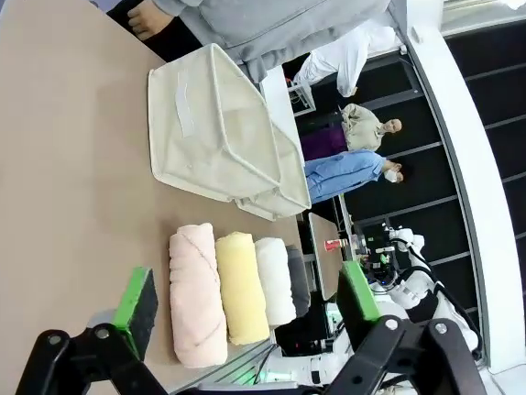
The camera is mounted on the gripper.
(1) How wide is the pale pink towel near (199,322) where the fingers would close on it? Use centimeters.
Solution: 7.1 cm
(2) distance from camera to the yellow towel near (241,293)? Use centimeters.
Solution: 58.9 cm
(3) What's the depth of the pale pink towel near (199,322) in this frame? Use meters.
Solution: 0.433 m
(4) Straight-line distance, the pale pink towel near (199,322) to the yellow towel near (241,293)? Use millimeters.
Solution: 167 mm
